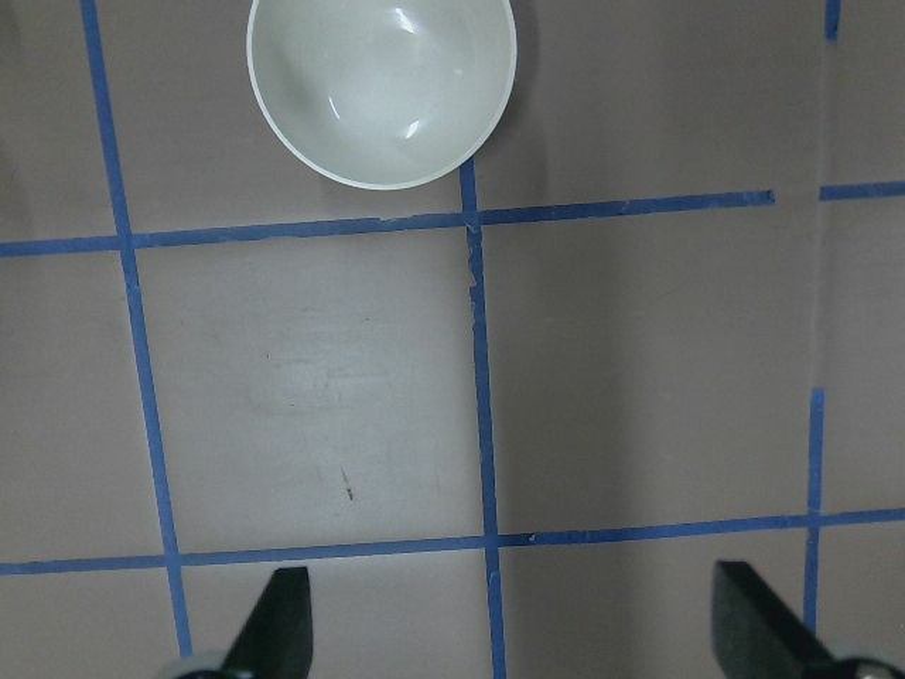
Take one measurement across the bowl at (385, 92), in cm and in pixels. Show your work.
Actual span ≈ 14.3 cm
Edge pixels: (255, 94), (509, 94)
Span in the image = 509 - 255 = 254 px
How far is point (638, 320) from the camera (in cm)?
46.0
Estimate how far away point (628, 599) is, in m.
0.498
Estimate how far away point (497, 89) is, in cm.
37.9
